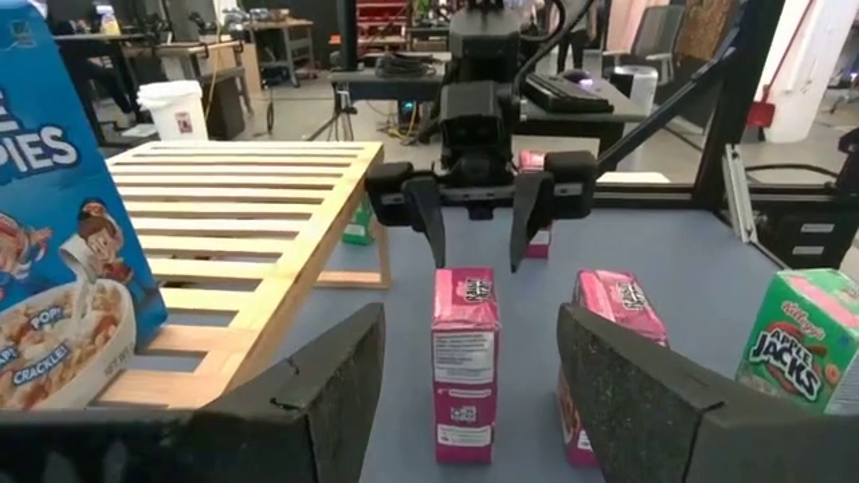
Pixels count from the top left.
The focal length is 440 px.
Because of the blue cereal box seen at x=82, y=303, which side of the frame is the risky lane, right or left?
left

With the least rotation, the arm should get the blue cereal box seen at x=82, y=303 off the edge of the image. Should the camera yaw right or left?
right

